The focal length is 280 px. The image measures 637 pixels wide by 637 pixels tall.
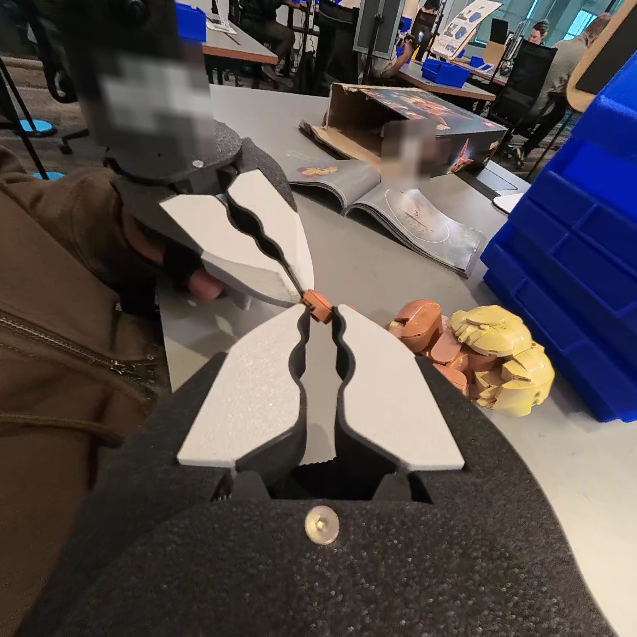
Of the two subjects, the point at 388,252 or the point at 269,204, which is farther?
the point at 388,252

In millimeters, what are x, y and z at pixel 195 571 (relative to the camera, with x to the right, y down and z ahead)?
(-19, 39, 43)

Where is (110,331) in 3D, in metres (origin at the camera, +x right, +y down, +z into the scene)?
(-0.150, 0.010, 0.208)

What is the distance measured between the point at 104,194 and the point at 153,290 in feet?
0.270

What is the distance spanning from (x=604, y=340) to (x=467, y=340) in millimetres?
139

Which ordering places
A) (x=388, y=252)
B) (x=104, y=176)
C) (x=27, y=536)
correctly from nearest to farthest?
1. (x=27, y=536)
2. (x=104, y=176)
3. (x=388, y=252)

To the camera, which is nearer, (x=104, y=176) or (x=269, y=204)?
(x=269, y=204)

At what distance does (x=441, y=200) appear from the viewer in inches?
19.25

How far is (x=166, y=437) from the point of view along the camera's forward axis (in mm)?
67

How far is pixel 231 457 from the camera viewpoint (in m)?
0.063

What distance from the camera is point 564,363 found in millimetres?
261

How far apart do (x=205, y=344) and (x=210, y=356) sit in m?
0.011

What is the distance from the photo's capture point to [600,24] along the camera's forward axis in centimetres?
284.9

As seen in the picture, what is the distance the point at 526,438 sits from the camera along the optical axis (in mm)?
218

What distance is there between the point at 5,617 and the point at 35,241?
0.612 ft

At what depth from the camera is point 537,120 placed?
3.105 m

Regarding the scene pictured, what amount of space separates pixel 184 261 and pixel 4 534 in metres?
0.138

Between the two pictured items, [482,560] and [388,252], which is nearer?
[482,560]

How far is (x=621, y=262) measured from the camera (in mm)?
209

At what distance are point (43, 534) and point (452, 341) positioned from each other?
0.784 ft

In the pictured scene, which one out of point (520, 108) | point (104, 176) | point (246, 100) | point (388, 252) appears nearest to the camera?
point (104, 176)

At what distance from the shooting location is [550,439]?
22.1 cm

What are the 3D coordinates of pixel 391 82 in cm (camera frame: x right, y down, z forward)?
(55.7, -180.6, 223.3)
